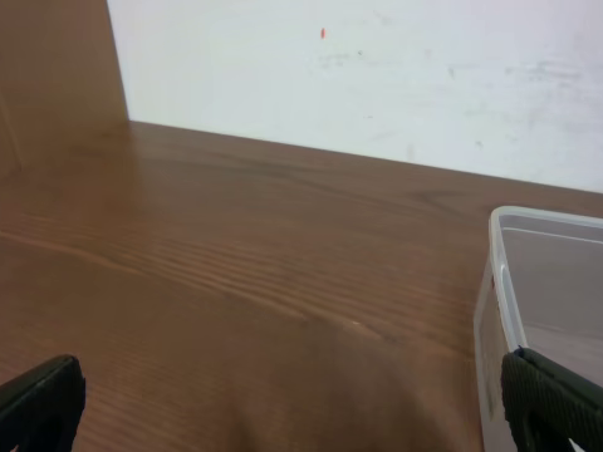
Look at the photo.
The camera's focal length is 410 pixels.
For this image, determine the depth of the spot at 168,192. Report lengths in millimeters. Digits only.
501

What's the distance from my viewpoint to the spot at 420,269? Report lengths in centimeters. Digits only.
39.5

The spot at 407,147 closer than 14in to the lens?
no

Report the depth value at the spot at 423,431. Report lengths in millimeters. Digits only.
257

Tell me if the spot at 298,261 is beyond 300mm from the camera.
yes

